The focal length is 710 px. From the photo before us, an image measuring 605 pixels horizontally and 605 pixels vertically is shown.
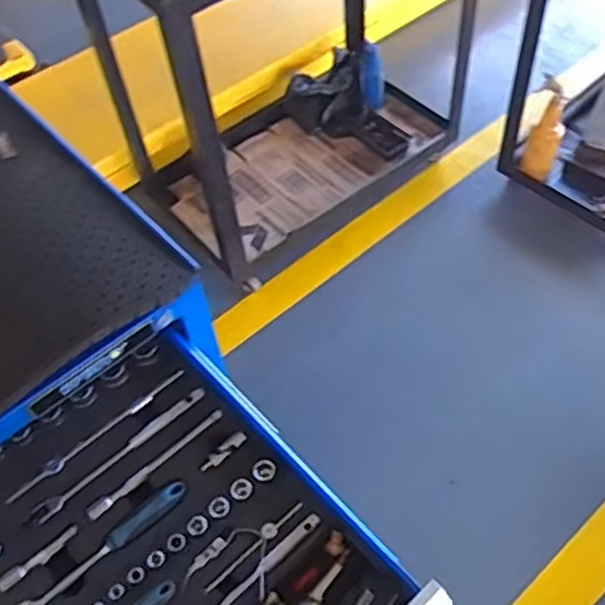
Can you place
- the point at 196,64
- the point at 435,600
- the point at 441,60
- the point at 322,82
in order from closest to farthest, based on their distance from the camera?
the point at 435,600, the point at 196,64, the point at 322,82, the point at 441,60

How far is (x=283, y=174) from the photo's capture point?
6.942ft

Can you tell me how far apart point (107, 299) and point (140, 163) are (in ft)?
5.377

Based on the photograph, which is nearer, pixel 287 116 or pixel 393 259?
pixel 393 259

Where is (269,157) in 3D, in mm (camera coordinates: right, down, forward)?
(-99, -444, 2175)

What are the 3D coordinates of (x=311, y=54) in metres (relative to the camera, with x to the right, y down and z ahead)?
(0.030, -0.843, 2.413)

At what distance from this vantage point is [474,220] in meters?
2.065

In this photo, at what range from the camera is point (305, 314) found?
74.58 inches

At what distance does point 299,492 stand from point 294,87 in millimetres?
1921

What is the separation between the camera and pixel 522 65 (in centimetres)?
180.6

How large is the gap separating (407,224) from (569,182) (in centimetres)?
49.6

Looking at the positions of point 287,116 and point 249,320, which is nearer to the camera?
point 249,320

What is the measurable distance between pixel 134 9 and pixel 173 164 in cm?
46.2

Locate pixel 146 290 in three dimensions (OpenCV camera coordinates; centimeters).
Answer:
(-14.6, -1.1, 67.1)

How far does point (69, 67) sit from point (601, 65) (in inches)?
74.12

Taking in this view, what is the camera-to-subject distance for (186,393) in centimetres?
71.6

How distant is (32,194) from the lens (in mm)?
820

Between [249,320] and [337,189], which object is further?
[337,189]

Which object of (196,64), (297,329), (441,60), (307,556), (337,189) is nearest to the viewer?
(307,556)

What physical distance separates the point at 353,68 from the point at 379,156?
373mm

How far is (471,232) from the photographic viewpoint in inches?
80.11

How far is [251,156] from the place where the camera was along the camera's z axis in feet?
7.273

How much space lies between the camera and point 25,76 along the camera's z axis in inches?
97.49
